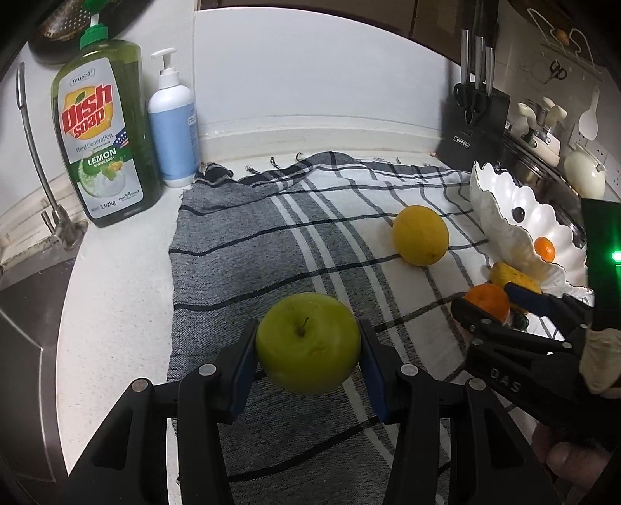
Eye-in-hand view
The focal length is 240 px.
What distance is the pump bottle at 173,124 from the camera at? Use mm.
209
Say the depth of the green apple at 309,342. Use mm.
88
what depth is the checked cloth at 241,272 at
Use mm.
193
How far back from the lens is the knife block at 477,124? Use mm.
339
